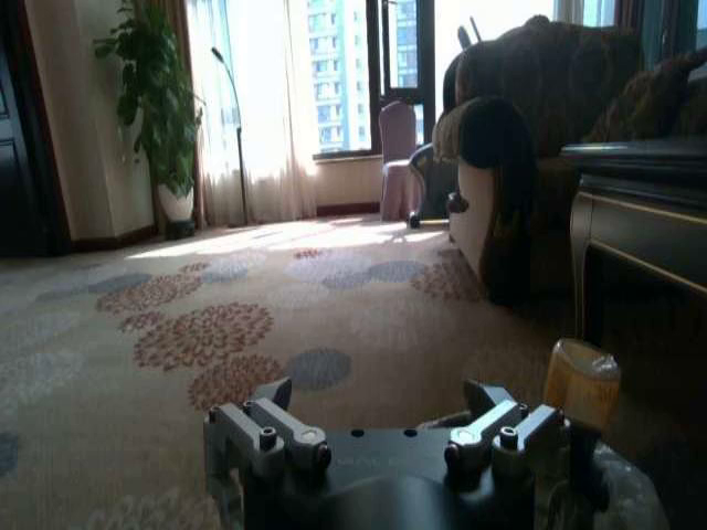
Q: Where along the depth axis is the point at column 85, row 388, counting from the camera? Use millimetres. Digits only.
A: 1244
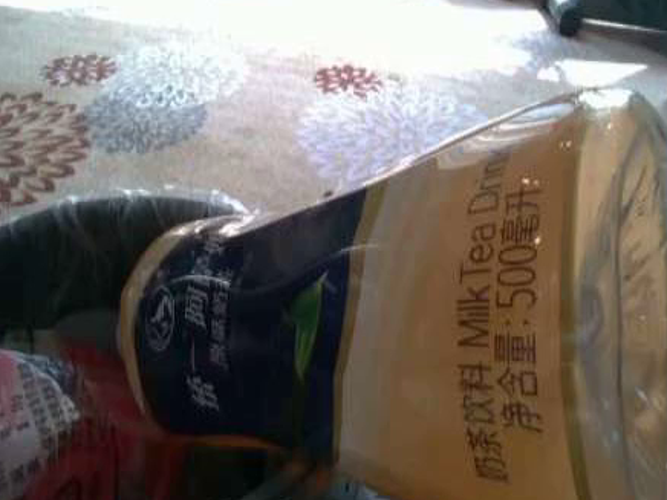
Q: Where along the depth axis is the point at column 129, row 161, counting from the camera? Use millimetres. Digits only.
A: 1188
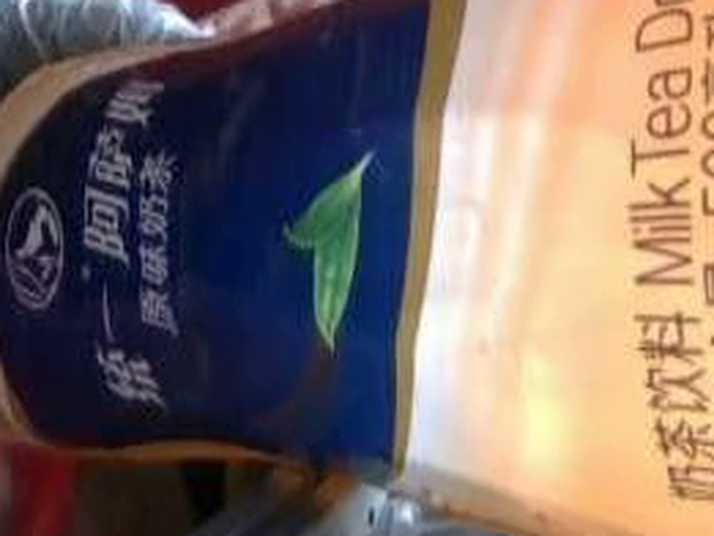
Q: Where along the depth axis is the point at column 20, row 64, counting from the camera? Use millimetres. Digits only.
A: 231
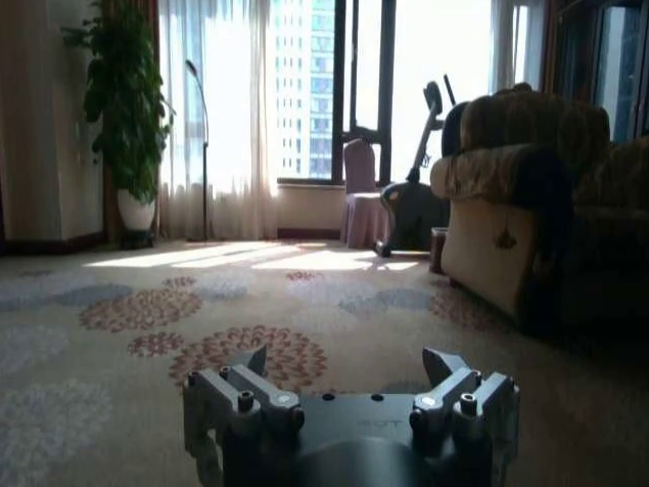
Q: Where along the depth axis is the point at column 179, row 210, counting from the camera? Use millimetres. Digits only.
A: 3737
